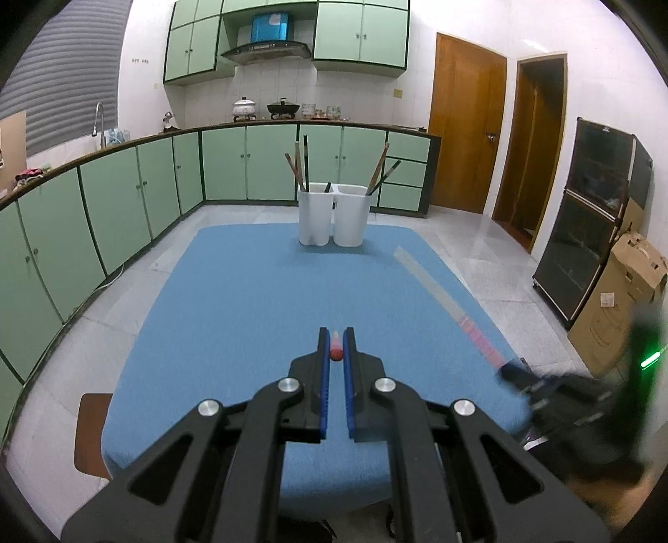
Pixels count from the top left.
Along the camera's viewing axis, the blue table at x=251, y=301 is 38.4 centimetres out.
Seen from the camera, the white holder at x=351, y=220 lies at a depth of 52.4 centimetres.
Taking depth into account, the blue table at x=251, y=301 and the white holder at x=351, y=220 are 26.6 centimetres apart.
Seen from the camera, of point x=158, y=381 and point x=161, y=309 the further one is point x=161, y=309.
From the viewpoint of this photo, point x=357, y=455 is 20.4 centimetres away.
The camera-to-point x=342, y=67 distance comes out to 178.8 centimetres.
